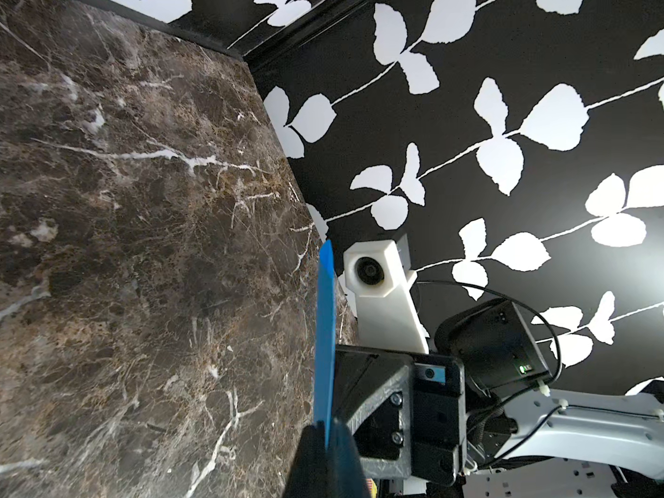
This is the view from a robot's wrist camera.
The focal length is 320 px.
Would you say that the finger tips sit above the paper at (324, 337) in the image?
no
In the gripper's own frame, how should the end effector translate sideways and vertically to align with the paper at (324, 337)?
2 millimetres left and 25 millimetres up
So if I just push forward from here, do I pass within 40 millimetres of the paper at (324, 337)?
yes
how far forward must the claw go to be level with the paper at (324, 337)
13 millimetres
